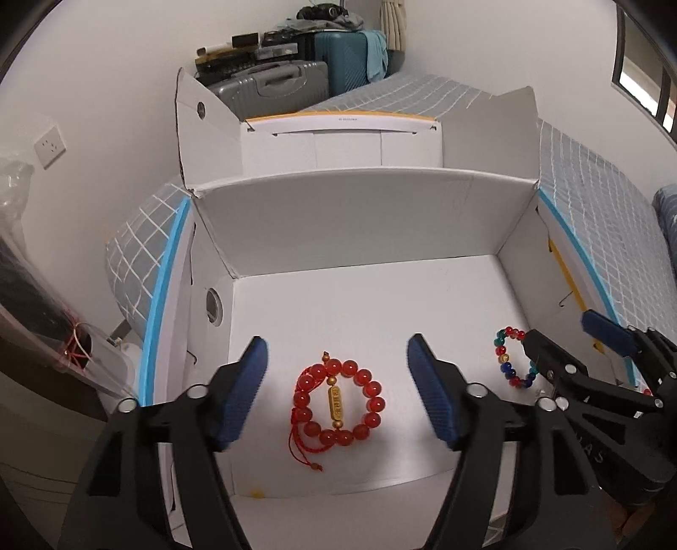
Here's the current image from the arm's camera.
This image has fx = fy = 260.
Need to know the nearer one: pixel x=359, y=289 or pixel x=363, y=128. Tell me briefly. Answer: I'd say pixel x=359, y=289.
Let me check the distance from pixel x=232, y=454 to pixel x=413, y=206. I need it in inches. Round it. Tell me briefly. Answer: Just about 11in.
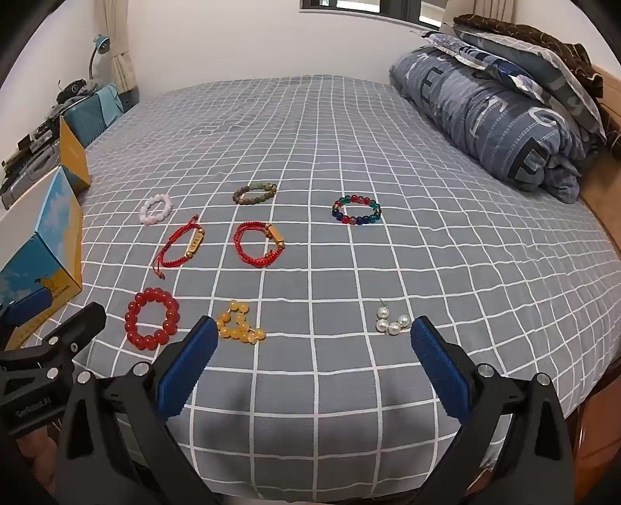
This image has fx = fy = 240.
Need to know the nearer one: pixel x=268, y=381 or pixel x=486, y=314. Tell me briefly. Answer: I'd say pixel x=268, y=381.
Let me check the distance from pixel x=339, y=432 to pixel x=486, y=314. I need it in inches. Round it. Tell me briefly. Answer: Just about 8in.
